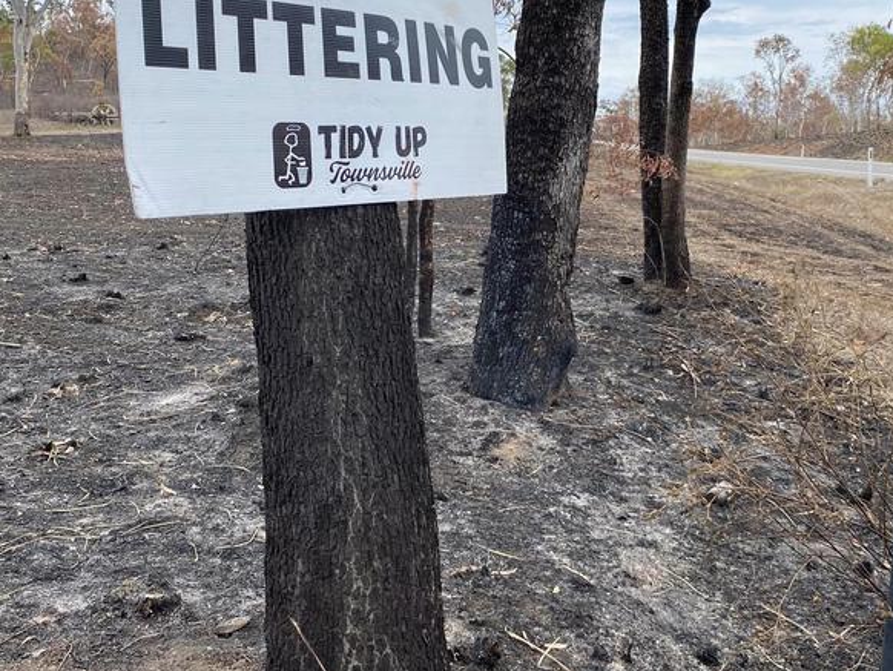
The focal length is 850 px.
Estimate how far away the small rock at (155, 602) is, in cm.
218.0
